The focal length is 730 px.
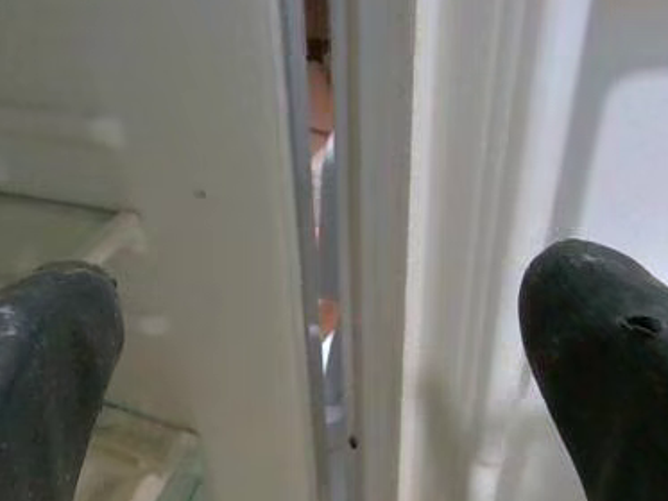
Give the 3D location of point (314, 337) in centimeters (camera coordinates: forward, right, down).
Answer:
(39.0, -1.1, 4.7)

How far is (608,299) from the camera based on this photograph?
8.4 centimetres

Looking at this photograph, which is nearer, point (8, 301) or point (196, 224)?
point (8, 301)

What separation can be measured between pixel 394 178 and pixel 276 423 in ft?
0.674

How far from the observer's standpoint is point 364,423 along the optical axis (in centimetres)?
42.0

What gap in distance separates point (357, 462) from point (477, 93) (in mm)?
269

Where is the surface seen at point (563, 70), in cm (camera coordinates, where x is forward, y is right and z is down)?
(22.6, 6.9, -5.4)

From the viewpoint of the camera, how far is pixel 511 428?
0.939 feet

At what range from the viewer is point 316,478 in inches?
18.59

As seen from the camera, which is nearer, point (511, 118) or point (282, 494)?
point (511, 118)

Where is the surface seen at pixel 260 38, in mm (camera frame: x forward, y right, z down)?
(281, -29, -82)

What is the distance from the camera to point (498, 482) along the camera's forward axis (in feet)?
1.012

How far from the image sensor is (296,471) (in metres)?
0.472

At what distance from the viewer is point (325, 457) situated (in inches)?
17.92

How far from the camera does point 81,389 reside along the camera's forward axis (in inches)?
3.24

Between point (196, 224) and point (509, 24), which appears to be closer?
point (509, 24)

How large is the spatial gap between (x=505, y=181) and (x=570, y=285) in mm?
174

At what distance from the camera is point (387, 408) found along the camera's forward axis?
1.324ft

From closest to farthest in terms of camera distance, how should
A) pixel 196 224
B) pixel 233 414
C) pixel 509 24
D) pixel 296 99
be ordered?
1. pixel 509 24
2. pixel 296 99
3. pixel 196 224
4. pixel 233 414

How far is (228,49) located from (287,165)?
5.7 cm

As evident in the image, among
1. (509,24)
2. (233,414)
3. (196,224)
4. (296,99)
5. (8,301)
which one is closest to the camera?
(8,301)

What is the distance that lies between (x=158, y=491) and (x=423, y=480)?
0.163 metres

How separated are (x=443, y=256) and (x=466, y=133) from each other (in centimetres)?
6.5
